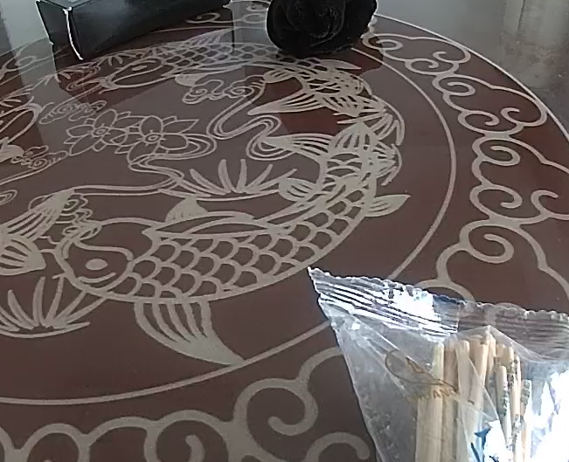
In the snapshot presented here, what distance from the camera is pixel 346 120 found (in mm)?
212

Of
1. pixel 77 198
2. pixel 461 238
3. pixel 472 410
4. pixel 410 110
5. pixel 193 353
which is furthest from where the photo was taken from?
pixel 410 110

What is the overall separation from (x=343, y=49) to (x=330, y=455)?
20.3 centimetres

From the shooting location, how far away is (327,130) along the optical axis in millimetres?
207

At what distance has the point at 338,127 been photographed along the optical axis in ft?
0.681

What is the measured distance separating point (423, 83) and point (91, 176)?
14.7 centimetres

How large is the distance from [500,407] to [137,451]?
0.082m

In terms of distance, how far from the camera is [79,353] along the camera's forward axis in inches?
5.40

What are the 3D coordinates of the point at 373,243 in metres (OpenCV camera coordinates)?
(0.027, 0.003, 0.161)

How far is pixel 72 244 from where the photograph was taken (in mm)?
168

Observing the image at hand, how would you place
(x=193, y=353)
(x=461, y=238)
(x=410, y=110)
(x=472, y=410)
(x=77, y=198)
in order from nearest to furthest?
1. (x=472, y=410)
2. (x=193, y=353)
3. (x=461, y=238)
4. (x=77, y=198)
5. (x=410, y=110)

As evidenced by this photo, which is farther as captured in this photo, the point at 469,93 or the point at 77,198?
the point at 469,93

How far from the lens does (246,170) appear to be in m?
0.190

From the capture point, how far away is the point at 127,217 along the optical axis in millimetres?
176

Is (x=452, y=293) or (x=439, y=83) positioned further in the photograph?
(x=439, y=83)

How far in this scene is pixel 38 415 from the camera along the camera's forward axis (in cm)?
12.4

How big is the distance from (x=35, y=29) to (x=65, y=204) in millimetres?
227

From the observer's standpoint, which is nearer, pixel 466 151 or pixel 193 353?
pixel 193 353

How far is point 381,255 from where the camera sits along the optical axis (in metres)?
0.158

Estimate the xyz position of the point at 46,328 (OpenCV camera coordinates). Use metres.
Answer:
(-0.069, 0.026, 0.144)

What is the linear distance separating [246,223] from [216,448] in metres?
0.075

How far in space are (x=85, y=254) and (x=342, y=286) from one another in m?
0.085

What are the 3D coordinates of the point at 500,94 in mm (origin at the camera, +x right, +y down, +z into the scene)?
(97, -66, 230)
